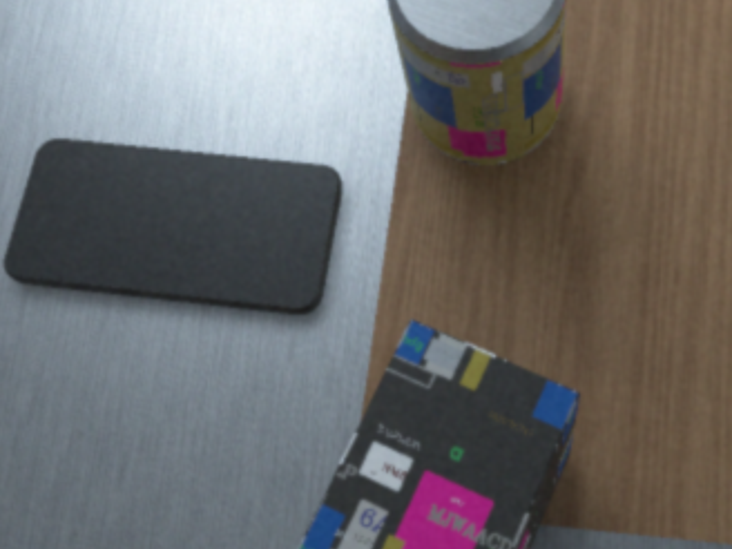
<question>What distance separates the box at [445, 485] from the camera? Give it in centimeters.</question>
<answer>36.8 cm</answer>
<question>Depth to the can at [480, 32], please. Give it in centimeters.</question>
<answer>43.9 cm</answer>
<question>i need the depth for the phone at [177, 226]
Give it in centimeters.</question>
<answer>54.4 cm</answer>
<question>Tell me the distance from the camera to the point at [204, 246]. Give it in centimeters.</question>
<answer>53.9 cm</answer>
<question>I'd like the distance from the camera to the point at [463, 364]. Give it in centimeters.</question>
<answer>37.9 cm</answer>
